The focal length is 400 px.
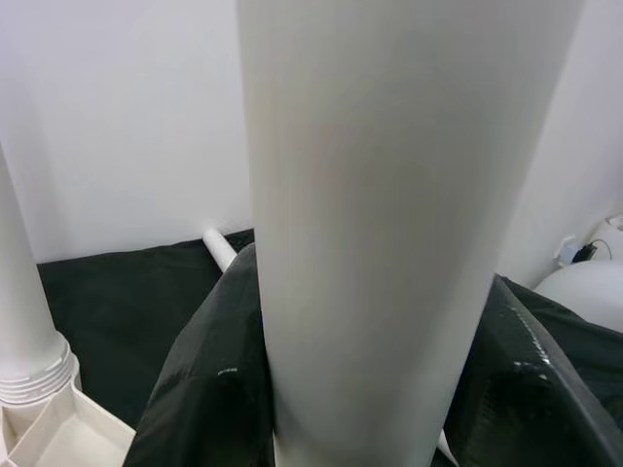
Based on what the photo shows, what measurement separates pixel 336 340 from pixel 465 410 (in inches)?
1.00

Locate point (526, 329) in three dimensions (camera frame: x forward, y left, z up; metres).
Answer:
(0.061, -0.033, -0.015)

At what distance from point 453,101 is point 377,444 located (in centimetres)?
5.1

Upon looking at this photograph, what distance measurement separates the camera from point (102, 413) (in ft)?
0.975

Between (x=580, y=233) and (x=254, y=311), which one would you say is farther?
(x=580, y=233)

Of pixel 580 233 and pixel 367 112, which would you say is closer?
pixel 367 112

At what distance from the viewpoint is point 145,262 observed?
0.438 m

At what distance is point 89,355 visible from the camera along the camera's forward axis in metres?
0.354

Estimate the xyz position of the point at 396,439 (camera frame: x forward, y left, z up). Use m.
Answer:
(0.061, -0.013, -0.032)

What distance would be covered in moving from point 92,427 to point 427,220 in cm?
34.1

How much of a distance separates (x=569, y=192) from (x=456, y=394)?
94.5 cm

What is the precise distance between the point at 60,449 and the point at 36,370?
6.1cm

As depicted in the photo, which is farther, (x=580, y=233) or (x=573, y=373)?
(x=580, y=233)

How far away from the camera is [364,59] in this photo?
0.047 meters

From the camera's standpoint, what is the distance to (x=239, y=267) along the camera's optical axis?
0.243 feet

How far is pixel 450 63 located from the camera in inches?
1.82

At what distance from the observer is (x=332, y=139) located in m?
0.052

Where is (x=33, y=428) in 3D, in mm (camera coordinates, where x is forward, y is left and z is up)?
(282, 201, -142)

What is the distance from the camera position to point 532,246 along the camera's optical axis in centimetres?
88.8

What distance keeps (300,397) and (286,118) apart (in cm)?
4.1

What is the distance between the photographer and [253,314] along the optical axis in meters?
0.063
